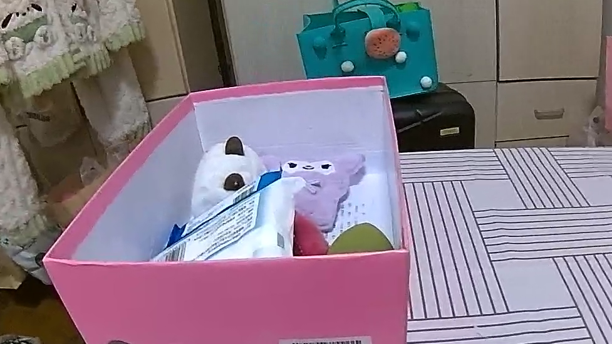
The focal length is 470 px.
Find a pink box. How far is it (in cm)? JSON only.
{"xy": [232, 314], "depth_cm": 24.0}
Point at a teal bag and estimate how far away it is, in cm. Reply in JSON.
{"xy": [368, 34], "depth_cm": 93.6}
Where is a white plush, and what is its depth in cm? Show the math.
Pixel: (228, 166)
Edges: (193, 188), (254, 151)
Span in pixels = sqrt((254 - 193)^2 + (188 - 151)^2) = 71 px
Real span: about 6.7 cm
Depth = focal length * real span / span in pixels = 470 * 6.7 / 71 = 44.4 cm
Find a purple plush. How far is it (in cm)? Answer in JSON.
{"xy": [329, 178], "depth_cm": 44.5}
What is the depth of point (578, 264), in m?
0.36
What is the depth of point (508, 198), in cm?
44.8
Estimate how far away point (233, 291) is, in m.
0.23
